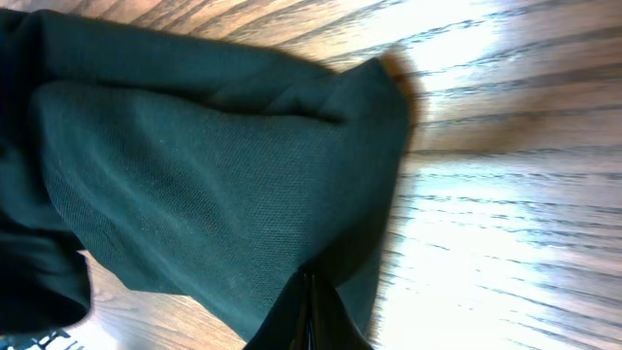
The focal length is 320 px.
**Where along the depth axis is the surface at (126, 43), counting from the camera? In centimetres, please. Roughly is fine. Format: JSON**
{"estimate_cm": 14}

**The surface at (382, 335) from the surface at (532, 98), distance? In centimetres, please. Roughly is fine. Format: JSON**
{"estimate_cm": 12}

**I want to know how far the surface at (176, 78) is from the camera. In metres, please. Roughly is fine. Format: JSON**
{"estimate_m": 0.14}

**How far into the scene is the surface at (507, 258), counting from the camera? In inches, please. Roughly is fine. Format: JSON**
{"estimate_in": 4}

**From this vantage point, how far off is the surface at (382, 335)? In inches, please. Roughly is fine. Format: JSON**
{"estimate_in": 6}

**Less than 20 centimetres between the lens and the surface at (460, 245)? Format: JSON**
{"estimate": true}

